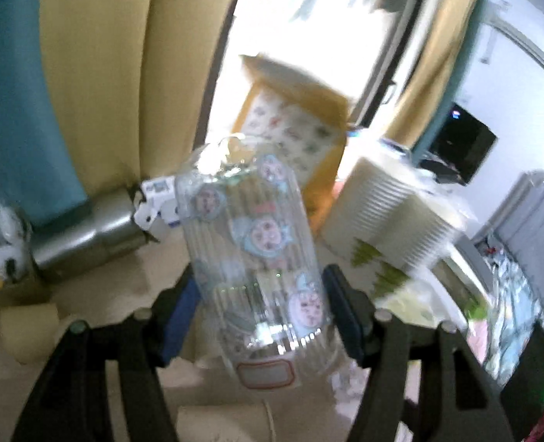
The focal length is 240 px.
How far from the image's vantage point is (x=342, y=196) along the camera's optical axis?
0.26 meters

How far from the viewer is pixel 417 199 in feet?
0.67

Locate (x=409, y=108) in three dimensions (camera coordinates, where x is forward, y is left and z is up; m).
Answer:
(0.816, -0.599, 0.472)

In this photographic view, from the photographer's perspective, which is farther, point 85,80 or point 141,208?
point 141,208

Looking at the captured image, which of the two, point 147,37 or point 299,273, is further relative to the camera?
point 147,37

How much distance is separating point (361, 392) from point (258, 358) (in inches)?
10.71

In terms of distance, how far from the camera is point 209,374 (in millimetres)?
218

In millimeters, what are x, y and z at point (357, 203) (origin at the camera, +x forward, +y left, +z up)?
(242, -91, 18)

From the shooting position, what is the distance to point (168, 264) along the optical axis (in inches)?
11.63

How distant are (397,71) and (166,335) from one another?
116.2 centimetres

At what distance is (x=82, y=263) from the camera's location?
218mm

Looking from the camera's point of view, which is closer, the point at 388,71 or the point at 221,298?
the point at 221,298

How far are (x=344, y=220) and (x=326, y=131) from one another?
0.10 meters

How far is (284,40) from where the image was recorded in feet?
3.68

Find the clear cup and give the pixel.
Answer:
(256, 249)

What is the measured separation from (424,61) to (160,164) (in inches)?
41.00

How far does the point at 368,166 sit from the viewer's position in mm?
222

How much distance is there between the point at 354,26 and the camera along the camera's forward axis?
100.4 cm
